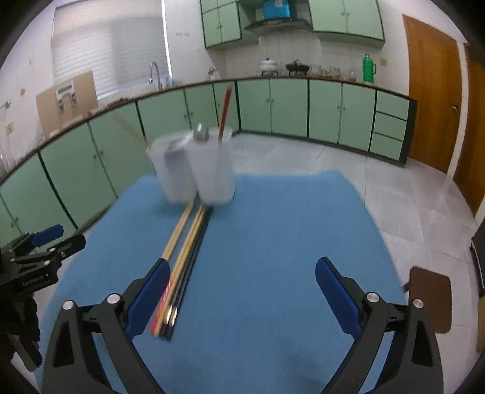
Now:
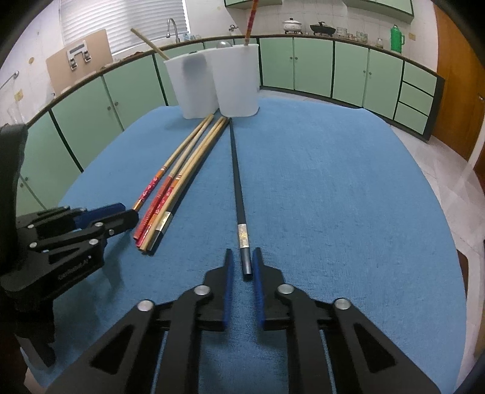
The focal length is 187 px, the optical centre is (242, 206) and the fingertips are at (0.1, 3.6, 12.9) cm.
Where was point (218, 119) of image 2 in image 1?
[199, 209]
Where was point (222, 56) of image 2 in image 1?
[199, 153]
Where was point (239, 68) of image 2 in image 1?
[215, 162]
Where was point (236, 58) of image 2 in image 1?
[212, 154]
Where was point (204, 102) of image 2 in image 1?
[185, 189]
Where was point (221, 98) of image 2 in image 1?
[200, 187]
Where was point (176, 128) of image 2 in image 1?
[162, 214]
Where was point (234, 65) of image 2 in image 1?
[211, 161]
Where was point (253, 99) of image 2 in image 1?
[228, 185]
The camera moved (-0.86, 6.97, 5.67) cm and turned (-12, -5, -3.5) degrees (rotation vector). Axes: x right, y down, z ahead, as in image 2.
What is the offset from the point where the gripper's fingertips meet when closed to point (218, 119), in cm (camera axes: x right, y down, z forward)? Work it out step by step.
Match in image 1: (199, 209)
Lens distortion: too large to triangulate
Estimated depth ≈ 27.2 cm
Right of the camera ≈ -3.8 cm
Down from the camera ≈ -13.7 cm
Offset = (right, down, depth) − fingertips = (-3.8, -13.7, 27.2) − (0.1, 3.6, 12.9) = (-3.9, -17.3, 14.3) cm
Would closing now pinch that exact spot? no
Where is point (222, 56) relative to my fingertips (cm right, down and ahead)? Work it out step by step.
Match in image 1: (199, 153)
Lens distortion: too large to triangulate
Estimated depth ≈ 20.0 cm
Right of the camera ≈ -2.8 cm
Down from the camera ≈ -21.2 cm
Offset = (right, down, depth) − fingertips = (-2.8, -21.2, 20.0) − (0.1, 3.6, 12.9) = (-2.9, -24.8, 7.1) cm
Would closing now pinch that exact spot? no
